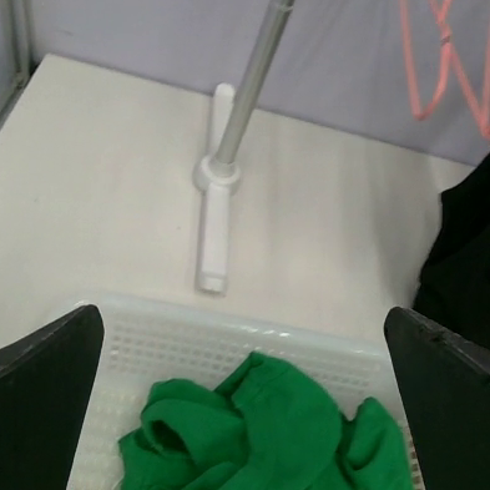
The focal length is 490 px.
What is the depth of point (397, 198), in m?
0.744
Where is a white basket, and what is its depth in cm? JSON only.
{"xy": [157, 341], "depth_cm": 43.0}
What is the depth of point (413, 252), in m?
0.685
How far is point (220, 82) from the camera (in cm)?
75.1
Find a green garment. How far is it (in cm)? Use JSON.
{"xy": [254, 464], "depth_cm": 38.3}
